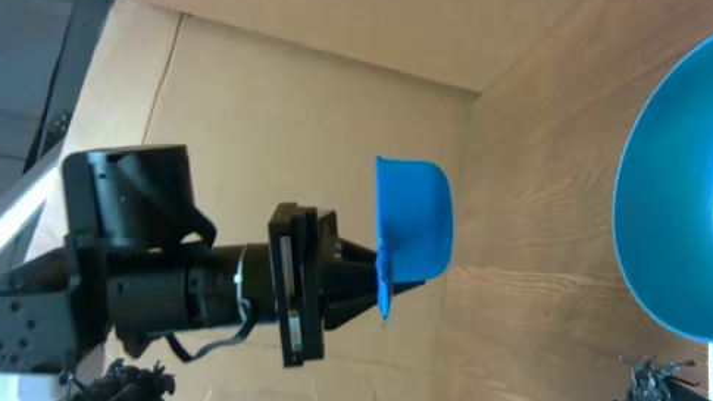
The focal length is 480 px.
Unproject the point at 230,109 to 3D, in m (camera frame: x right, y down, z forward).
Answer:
(-0.226, -0.164, 0.891)

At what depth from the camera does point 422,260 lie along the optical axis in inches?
11.88

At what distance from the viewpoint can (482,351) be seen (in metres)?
0.715

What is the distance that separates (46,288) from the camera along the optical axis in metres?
0.302

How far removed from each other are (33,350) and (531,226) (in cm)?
55.7

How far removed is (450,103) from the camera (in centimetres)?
101.1

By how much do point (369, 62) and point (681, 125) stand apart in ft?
2.361

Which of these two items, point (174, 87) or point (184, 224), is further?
point (174, 87)

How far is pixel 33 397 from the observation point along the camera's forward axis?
30.5 centimetres

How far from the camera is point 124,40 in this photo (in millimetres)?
848

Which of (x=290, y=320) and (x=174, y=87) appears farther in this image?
(x=174, y=87)

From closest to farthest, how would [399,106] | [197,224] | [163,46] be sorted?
1. [197,224]
2. [163,46]
3. [399,106]

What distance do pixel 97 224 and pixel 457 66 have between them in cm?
70.7

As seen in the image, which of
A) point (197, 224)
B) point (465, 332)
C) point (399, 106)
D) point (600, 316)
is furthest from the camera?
point (399, 106)

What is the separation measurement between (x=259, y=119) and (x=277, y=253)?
64.7 centimetres

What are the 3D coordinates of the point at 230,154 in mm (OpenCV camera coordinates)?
(-225, -82, 885)

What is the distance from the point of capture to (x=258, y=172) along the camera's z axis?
0.898 metres

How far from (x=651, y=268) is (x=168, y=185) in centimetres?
31.1

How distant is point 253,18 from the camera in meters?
0.871

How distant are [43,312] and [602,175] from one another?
0.504 meters

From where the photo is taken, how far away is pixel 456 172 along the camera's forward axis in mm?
1018

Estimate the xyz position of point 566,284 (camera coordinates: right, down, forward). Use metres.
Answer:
(0.241, 0.096, 0.525)
